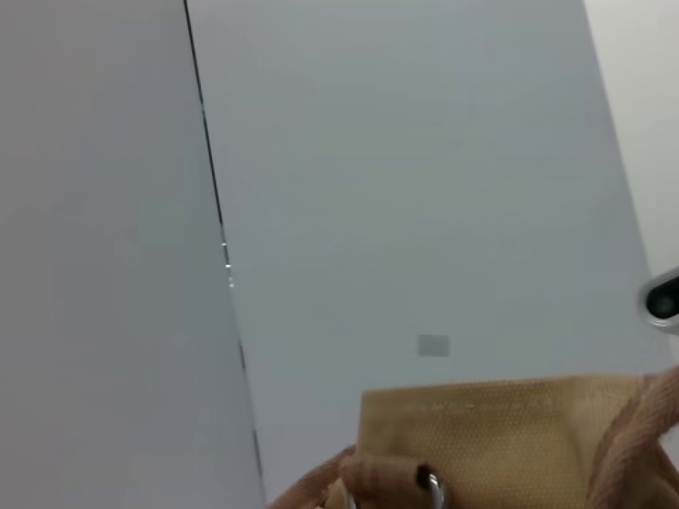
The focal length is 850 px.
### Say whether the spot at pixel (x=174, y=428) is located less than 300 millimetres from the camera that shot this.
no

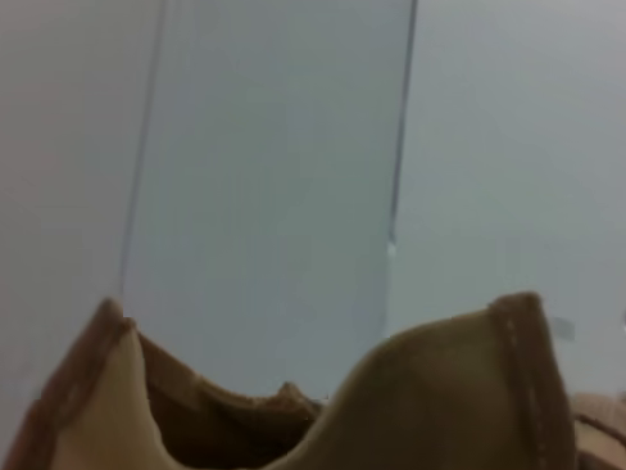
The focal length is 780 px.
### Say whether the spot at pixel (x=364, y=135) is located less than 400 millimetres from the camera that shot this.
no

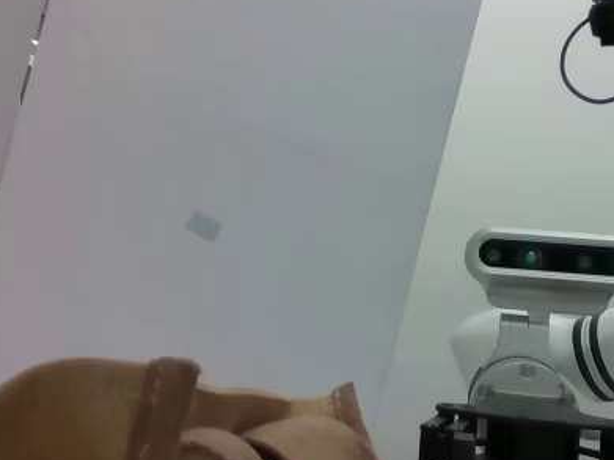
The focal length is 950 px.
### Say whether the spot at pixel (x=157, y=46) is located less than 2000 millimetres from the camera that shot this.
yes

